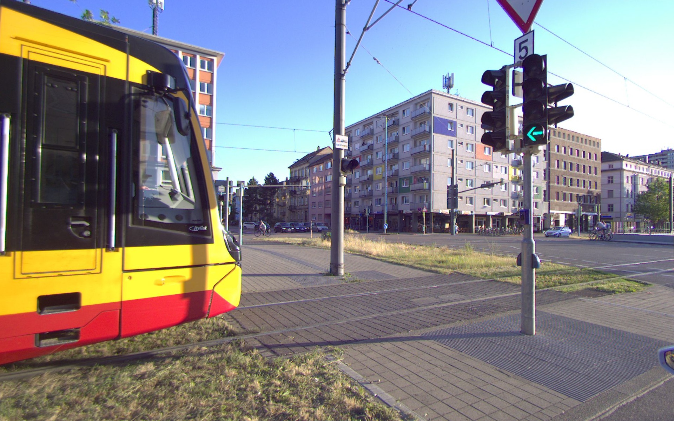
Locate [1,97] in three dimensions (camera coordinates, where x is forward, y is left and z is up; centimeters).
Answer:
(289, 283, 93)

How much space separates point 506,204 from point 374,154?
992 inches

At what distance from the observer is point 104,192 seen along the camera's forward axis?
3.28 metres

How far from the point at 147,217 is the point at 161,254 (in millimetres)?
393

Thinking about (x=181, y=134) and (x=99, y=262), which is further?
(x=181, y=134)

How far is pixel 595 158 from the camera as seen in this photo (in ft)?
257

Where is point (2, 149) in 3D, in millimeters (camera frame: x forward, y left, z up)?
(2887, 2811, 509)

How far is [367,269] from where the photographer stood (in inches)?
373

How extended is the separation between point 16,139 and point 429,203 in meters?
51.9

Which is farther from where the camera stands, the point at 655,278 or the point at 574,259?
the point at 574,259

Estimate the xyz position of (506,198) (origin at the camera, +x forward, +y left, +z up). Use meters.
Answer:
(61.56, -29.79, 2.51)

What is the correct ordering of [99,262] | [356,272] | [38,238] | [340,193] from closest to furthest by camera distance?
[38,238]
[99,262]
[356,272]
[340,193]

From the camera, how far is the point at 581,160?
246 feet

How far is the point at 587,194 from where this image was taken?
3016 inches

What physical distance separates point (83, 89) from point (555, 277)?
10.5m

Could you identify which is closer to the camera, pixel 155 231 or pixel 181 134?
pixel 155 231

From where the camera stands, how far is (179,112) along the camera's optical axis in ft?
11.5

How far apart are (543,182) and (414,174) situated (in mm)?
30698

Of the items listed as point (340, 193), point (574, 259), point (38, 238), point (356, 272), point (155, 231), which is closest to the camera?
point (38, 238)

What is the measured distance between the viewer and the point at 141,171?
536 cm

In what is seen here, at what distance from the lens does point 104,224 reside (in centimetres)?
327

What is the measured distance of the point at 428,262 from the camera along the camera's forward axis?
1096 cm

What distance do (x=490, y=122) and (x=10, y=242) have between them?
212 inches
